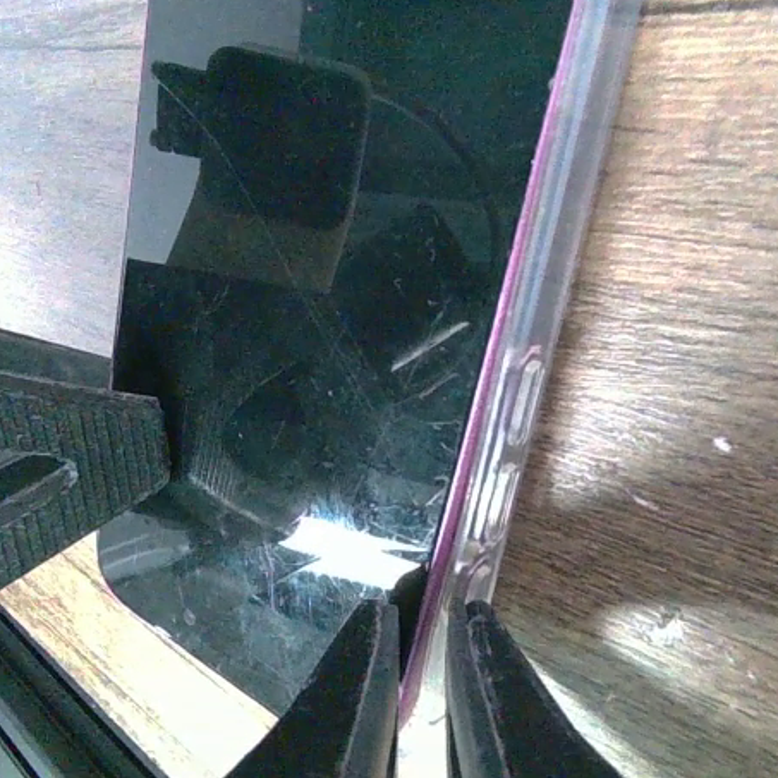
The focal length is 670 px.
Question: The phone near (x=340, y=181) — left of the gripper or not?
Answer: Yes

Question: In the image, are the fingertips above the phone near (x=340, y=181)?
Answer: No

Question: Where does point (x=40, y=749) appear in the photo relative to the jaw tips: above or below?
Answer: Below

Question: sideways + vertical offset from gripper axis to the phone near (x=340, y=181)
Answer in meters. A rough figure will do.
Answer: 0.01 to the left; 0.06 up

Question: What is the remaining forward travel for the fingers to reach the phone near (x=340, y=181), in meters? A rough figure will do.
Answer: 0.03

